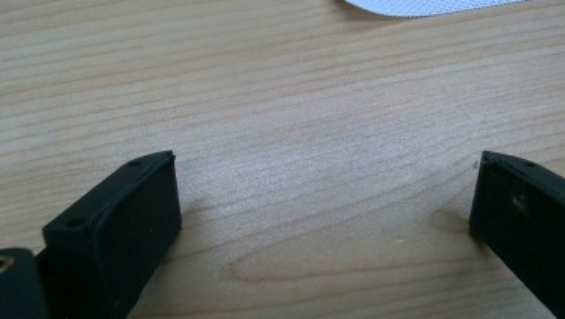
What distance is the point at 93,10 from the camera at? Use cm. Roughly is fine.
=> 14 cm, roughly.
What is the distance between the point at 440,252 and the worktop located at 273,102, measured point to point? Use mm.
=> Somewhere around 70 mm.
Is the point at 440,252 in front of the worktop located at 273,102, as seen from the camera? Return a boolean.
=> true
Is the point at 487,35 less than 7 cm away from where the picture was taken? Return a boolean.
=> false
